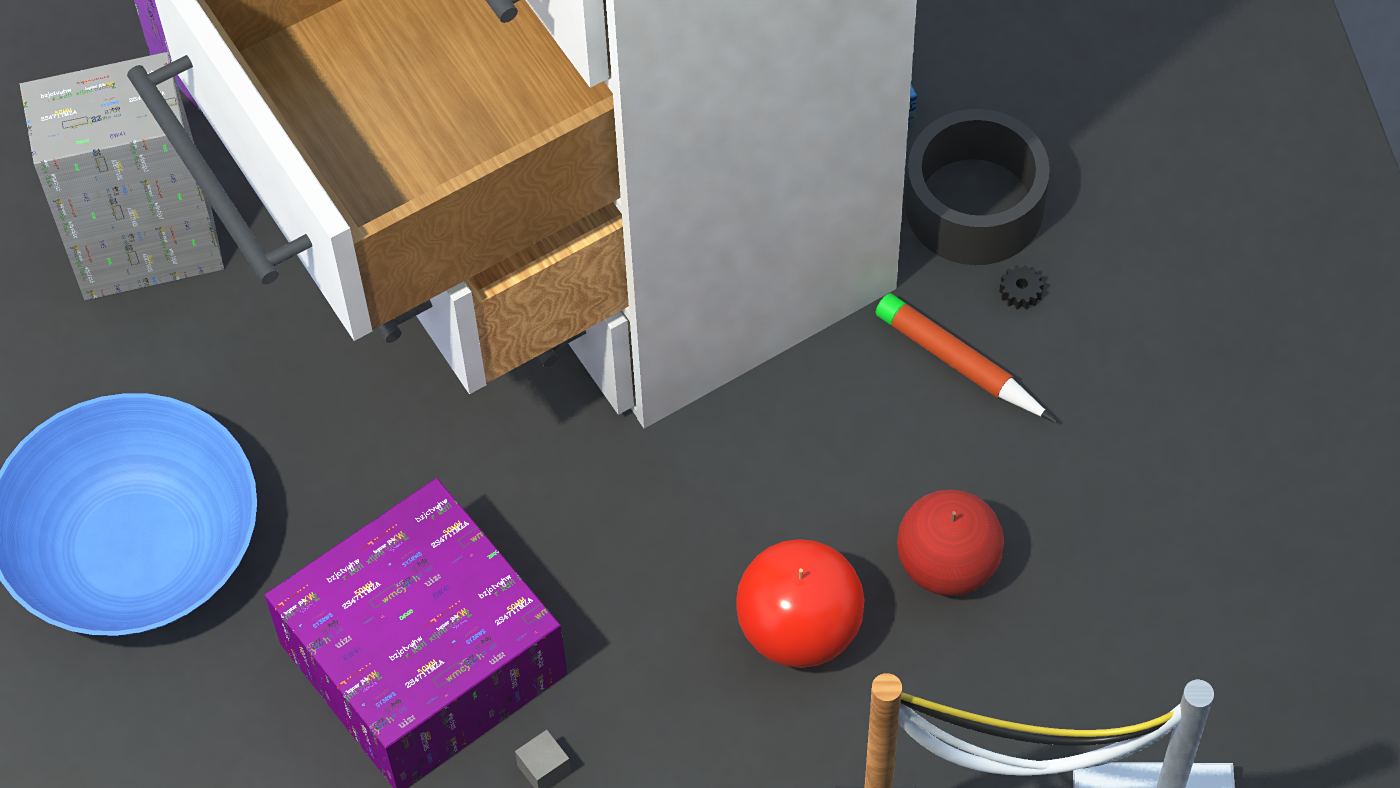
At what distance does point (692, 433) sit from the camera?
6.717 feet

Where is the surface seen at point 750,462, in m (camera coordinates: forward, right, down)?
(2.036, 0.033, 0.045)

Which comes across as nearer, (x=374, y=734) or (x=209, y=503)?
(x=374, y=734)

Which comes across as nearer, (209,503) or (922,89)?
(209,503)

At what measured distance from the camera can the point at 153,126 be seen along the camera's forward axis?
6.465ft

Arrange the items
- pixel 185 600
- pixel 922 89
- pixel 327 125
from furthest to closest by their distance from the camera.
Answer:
pixel 922 89 > pixel 185 600 > pixel 327 125

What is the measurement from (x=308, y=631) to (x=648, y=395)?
27.5 centimetres

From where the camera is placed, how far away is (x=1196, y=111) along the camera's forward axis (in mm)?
2163

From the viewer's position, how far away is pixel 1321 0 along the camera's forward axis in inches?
86.88

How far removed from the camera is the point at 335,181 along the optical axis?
183.8 centimetres

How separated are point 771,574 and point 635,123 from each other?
323mm

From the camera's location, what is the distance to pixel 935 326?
81.26 inches

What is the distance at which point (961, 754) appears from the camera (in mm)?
1794

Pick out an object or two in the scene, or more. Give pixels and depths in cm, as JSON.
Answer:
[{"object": "block", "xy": [543, 761], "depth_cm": 191.2}, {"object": "box", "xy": [418, 634], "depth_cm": 189.9}]

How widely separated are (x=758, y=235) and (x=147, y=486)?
17.16 inches

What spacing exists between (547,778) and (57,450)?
390 millimetres

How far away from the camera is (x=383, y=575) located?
1.919 metres

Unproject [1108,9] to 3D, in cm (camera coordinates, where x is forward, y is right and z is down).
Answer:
(220.6, 28.8, -27.1)
